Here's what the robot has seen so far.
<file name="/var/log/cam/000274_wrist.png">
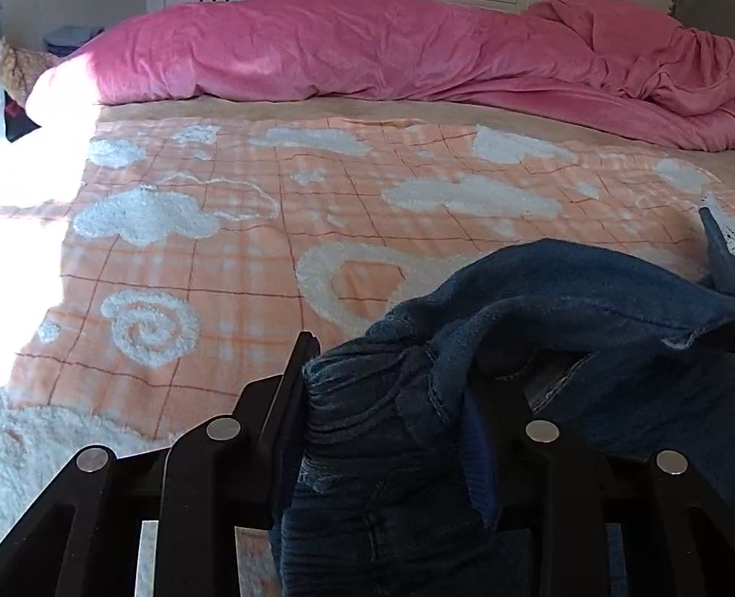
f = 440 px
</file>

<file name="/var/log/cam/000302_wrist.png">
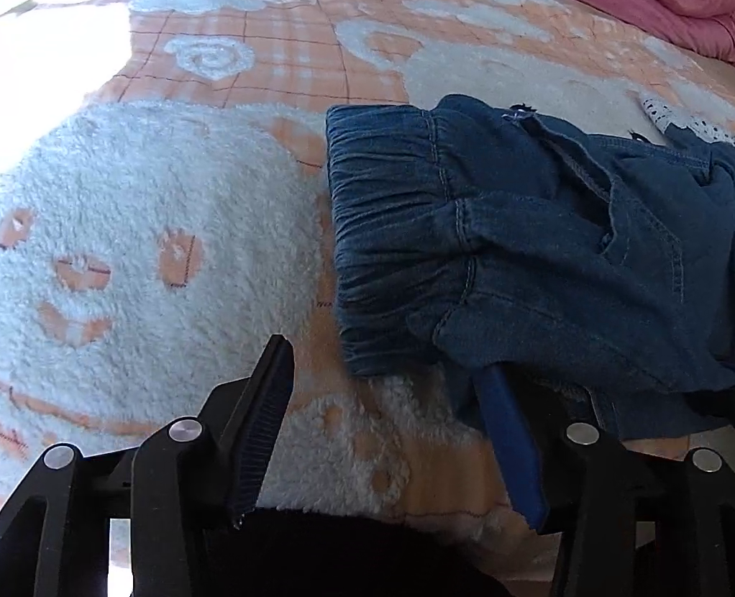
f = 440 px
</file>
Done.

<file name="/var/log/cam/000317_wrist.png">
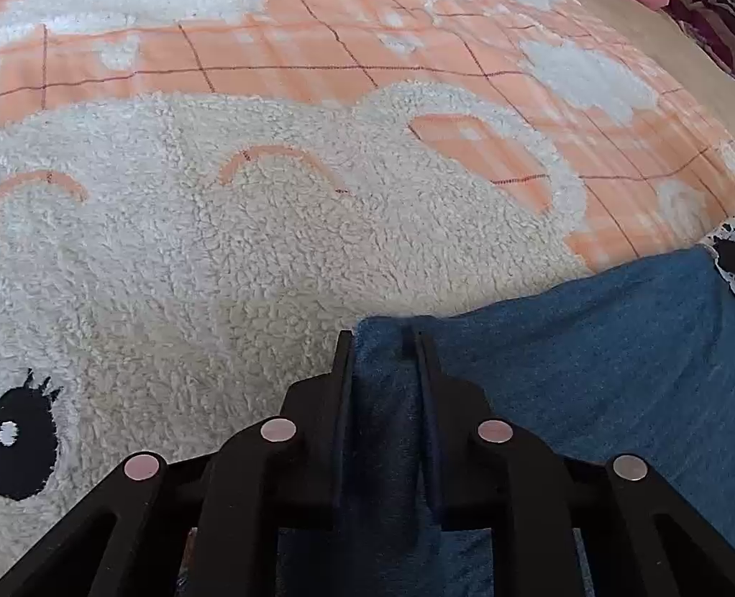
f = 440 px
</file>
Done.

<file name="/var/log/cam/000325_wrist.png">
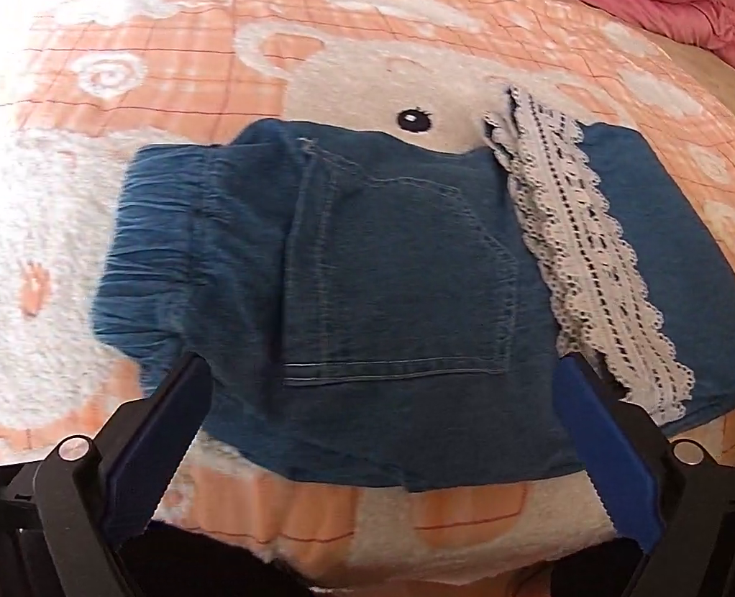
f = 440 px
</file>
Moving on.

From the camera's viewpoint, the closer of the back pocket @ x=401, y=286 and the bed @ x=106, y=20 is the back pocket.
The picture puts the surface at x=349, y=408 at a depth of 14.9 cm.
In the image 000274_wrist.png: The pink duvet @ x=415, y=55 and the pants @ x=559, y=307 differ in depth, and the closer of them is the pants.
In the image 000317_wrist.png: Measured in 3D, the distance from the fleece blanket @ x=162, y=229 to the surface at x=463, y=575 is 13.1 cm.
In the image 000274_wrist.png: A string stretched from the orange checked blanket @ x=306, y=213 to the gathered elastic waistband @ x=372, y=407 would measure 29.4 cm.
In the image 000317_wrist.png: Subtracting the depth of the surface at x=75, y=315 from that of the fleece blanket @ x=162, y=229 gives 2.1 cm.
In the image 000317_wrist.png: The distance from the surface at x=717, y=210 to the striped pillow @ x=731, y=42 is 85.8 cm.
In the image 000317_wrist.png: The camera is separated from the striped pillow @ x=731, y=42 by 62.2 cm.
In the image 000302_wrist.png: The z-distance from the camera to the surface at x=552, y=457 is 7.5 cm.
